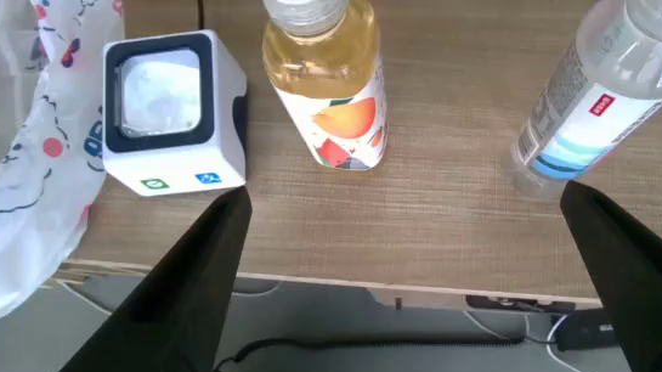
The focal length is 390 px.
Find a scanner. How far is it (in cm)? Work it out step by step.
Location: (168, 110)
Opposite edges: (174, 35), (174, 193)
Apparent size = 193 - 35 = 158 px
Real size ≈ 12.4 cm
Distance from the camera = focal length * real size / apparent size = 390 * 12.4 / 158 = 30.6 cm
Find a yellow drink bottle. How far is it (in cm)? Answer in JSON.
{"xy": [332, 84], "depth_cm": 21.0}
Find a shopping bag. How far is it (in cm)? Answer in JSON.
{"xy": [35, 182], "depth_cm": 27.4}
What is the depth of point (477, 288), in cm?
29.9
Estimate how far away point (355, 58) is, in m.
0.20
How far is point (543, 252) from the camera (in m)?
0.30
